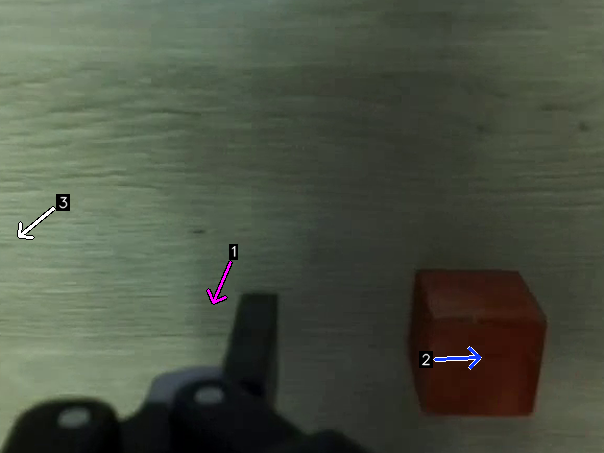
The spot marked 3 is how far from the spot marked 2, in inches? 6.6 inches.
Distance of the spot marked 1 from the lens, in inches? 11.4 inches.
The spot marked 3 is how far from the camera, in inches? 11.0 inches.
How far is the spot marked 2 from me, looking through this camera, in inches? 10.0 inches.
